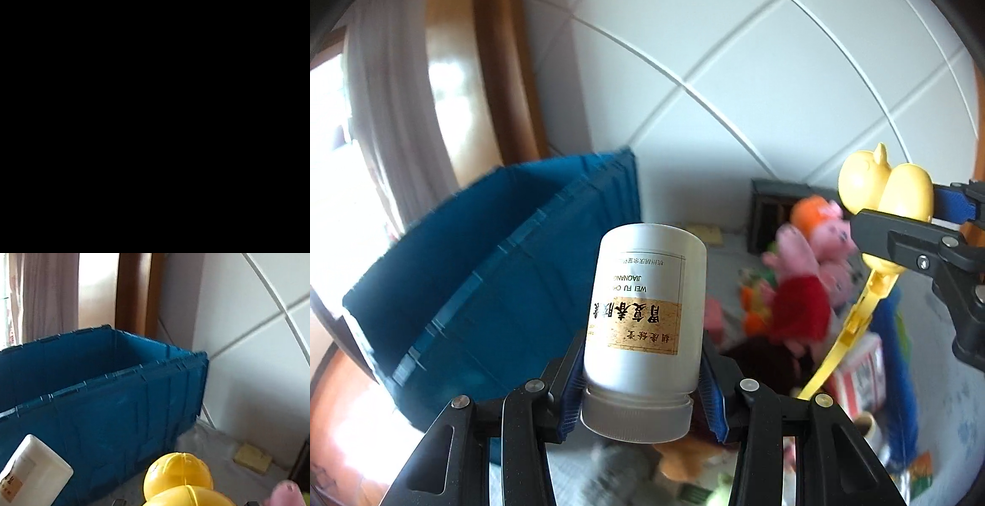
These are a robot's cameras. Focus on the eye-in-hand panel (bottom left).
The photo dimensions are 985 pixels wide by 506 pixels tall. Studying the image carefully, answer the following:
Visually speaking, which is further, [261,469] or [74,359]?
[74,359]

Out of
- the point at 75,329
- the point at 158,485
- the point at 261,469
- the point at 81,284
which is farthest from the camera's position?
the point at 75,329

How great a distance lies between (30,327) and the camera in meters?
1.48

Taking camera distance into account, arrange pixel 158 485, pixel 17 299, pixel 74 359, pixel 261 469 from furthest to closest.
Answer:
pixel 17 299, pixel 74 359, pixel 261 469, pixel 158 485

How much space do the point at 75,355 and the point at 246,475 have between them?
2.015 ft

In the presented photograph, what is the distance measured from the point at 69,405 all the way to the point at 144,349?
0.40m

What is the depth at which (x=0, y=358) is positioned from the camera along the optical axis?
600mm

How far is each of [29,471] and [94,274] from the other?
0.95 meters

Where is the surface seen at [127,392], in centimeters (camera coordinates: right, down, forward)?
(-4.6, 2.1, 43.6)

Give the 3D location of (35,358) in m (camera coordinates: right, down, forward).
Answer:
(-0.341, -0.076, 0.676)

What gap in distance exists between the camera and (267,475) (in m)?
0.64

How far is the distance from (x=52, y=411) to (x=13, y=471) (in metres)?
0.20

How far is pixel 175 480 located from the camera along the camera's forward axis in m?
0.11

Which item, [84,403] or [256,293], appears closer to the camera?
[84,403]

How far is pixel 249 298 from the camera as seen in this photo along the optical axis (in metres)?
0.68

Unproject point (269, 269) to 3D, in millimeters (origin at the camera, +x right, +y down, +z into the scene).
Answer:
(300, -326, 618)

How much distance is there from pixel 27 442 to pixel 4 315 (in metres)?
1.91

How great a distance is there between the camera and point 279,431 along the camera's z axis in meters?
0.69

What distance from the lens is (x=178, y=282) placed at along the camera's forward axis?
0.86 metres

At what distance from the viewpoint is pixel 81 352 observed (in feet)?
2.56

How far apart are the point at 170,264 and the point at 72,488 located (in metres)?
0.79

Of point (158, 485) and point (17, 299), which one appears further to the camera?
point (17, 299)

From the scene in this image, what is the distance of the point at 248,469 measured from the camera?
25.93 inches
